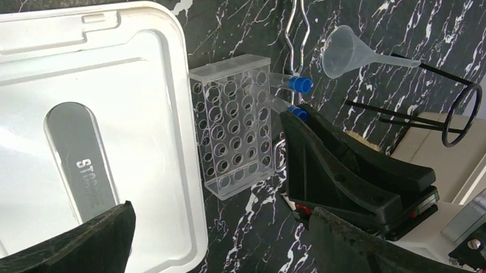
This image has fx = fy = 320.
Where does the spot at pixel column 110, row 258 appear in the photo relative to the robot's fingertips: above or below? below
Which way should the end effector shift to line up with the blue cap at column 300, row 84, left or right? right
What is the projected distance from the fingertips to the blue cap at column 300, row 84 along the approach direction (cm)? about 14.0 centimetres
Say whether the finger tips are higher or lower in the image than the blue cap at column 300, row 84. lower
